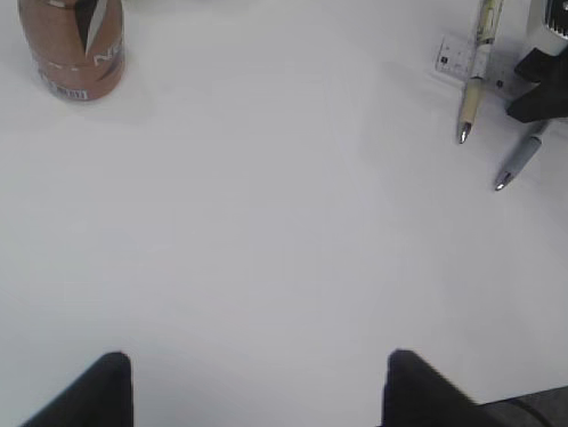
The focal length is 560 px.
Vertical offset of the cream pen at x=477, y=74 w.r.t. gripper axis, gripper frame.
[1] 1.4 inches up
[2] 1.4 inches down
[1] 1.4 inches up
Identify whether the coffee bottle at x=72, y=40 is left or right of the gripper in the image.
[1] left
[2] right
[1] left
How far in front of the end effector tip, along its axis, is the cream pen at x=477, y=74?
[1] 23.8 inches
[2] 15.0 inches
[2] 15.0 inches
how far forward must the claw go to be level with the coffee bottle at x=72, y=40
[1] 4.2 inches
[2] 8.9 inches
[2] 8.9 inches
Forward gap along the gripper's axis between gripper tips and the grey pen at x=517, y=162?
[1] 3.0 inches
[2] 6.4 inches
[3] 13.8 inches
[3] 13.8 inches
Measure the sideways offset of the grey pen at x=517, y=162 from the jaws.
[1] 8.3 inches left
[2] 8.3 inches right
[2] 8.3 inches right
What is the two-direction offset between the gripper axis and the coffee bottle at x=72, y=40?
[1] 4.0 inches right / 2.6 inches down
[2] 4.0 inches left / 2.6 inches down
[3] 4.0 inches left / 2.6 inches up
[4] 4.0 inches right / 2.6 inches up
[3] 4.0 inches left / 2.6 inches up
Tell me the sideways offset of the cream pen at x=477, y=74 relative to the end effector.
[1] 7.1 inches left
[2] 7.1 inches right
[2] 7.1 inches right
